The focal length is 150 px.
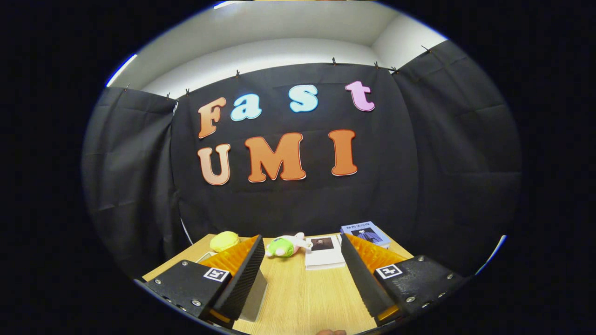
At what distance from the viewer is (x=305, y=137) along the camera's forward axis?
2.843 feet

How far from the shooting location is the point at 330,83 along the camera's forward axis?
852mm

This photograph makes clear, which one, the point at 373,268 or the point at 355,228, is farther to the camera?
the point at 355,228

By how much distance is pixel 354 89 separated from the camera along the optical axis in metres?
0.85

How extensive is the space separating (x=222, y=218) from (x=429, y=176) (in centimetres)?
143.4

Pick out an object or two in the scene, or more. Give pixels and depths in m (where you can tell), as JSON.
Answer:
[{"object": "wooden table", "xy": [302, 298]}, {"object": "blue book", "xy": [365, 233], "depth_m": 0.548}, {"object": "round yellow soft toy", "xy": [225, 241], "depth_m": 0.603}, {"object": "white wall", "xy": [280, 51]}, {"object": "black cloth wall", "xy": [298, 195], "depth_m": 0.883}, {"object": "white book", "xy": [324, 251], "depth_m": 0.567}]

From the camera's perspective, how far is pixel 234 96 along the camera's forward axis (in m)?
0.89

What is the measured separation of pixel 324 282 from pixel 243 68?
1625 mm

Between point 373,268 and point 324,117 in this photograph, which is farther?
point 324,117

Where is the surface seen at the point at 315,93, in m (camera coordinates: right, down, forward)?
(0.088, -0.591, 0.857)

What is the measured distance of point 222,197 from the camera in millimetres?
902

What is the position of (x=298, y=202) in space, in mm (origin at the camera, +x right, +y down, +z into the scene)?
(-24, 195, 882)

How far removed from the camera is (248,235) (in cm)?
90.2

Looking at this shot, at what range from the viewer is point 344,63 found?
84.6 centimetres

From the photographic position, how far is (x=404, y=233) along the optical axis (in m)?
0.83

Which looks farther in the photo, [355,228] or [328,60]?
[328,60]

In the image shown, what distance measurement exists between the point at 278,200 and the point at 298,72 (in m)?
1.02

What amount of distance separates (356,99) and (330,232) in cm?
100.9
